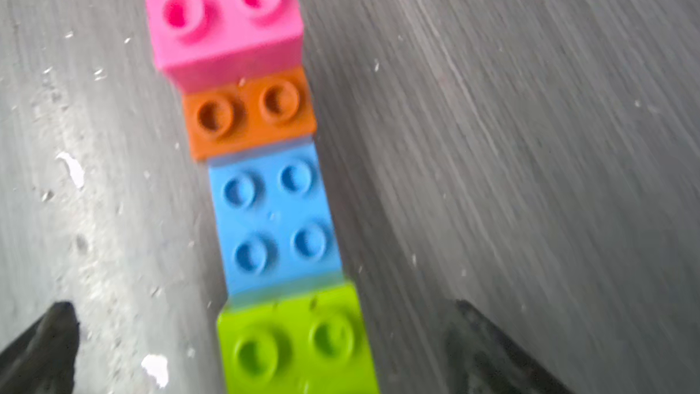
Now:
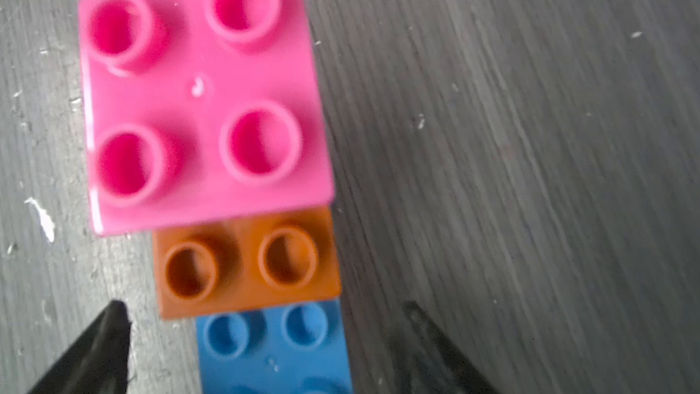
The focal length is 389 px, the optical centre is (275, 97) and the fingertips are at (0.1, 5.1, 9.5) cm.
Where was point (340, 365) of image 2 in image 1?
[322, 211]
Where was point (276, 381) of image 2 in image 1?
[275, 226]
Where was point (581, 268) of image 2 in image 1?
[505, 162]
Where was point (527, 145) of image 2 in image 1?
[458, 76]
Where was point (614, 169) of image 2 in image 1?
[523, 88]
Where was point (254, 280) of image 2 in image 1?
[256, 122]
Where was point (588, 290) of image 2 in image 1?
[514, 180]
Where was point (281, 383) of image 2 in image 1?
[280, 227]
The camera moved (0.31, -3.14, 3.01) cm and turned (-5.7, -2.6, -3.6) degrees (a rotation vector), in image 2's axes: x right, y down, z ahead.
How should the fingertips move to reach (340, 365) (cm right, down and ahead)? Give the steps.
In image 1: (322, 211)
Lens distortion: small
Without the rotation = (322, 211) rotated by (5.7, 2.6, 3.6) degrees = (333, 174)
Shift in y = 174 - 365 = -191 px
Pixels from centre = 174 - 97 = 77 px
Depth = (focal length · move down - pixels from centre · move ahead) / shift = (389 · (-3.14) - 77 · 3.01) / (-191) = (-1221.46 - 231.77) / (-191) = -1453.23 / (-191) = 7.6 cm
Right of the camera ≈ 1.3 cm
Down from the camera ≈ 4.9 cm
From the fingertips = (right, down, depth) - fingertips = (1.3, 4.9, 7.6) - (0.1, 5.1, 9.5) = (1.2, -0.2, -1.9) cm
Between the fingers? maybe
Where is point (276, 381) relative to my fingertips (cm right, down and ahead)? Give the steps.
In image 1: (275, 226)
Lens distortion: small
Without the rotation = (275, 226) rotated by (5.7, 2.6, 3.6) degrees = (286, 185)
Shift in y = 185 - 381 = -196 px
Pixels from centre = 185 - 97 = 88 px
Depth = (focal length · move down - pixels from centre · move ahead) / shift = (389 · (-3.14) - 88 · 3.01) / (-196) = (-1221.46 - 264.88) / (-196) = -1486.34 / (-196) = 7.6 cm
Right of the camera ≈ 0.0 cm
Down from the camera ≈ 5.1 cm
From the fingertips = (right, down, depth) - fingertips = (0.0, 5.1, 7.6) - (0.1, 5.1, 9.5) = (-0.1, 0.0, -1.9) cm
Between the fingers? yes
